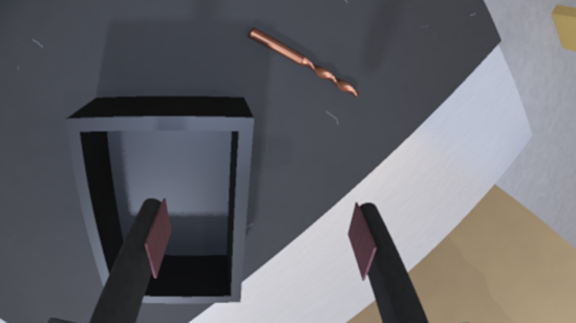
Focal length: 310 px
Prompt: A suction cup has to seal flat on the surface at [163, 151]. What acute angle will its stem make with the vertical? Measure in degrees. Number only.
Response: 0

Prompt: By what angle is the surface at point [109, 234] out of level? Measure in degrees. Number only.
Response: 90

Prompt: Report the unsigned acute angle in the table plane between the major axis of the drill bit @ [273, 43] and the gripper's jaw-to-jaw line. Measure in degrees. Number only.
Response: 27

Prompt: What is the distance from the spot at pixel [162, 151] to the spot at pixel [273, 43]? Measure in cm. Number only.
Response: 9.6

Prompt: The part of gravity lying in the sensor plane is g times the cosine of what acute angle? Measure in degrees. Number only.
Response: 62

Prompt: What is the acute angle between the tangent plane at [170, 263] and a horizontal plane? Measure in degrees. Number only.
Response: 90

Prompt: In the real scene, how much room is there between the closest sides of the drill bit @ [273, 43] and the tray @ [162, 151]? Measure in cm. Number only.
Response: 3.4

